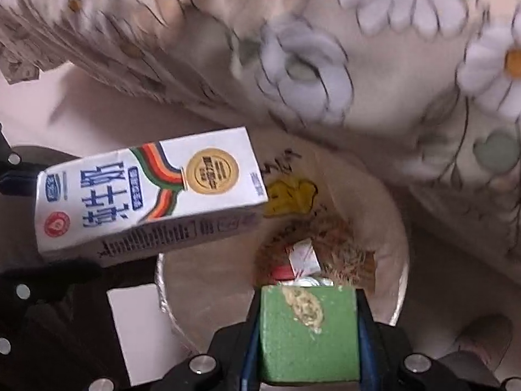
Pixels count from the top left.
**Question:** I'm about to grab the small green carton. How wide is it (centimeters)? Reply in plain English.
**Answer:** Measured across, the small green carton comes to 2.9 centimeters.

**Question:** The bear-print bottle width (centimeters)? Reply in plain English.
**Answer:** I can't find the bear-print bottle in this picture.

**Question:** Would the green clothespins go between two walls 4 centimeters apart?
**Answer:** This photo doesn't show any green clothespins.

